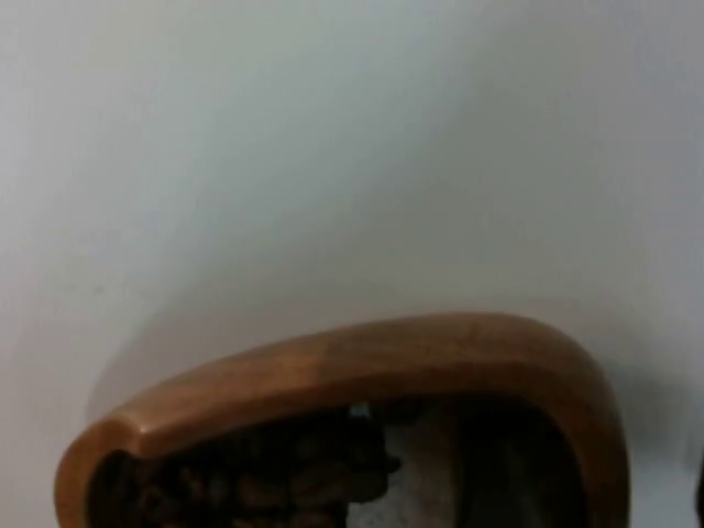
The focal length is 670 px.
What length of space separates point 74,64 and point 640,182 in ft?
0.322

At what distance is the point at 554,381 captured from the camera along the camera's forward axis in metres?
0.103

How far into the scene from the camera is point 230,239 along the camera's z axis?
0.393ft

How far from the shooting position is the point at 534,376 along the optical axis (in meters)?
0.102

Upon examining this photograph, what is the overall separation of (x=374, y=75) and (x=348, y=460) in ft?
0.224

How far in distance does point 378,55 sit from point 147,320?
6.2cm

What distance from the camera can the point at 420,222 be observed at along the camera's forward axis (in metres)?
0.118

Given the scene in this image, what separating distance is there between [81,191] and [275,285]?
0.038 m

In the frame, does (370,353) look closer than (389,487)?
Yes

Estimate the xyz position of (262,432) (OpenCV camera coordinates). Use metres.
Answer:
(-0.016, 0.027, 0.119)

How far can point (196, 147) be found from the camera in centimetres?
11.7

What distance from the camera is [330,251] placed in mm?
120

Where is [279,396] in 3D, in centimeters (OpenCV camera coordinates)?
(-1.1, 1.8, 10.5)

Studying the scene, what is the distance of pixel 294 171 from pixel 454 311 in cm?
3.8

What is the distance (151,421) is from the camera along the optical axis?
10.7 cm

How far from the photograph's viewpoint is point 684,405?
123 mm

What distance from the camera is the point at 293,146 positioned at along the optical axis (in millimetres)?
116

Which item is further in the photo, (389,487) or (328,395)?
(389,487)

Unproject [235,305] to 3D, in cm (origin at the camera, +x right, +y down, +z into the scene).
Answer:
(-2.1, 0.4, 12.2)

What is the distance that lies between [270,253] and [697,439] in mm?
85
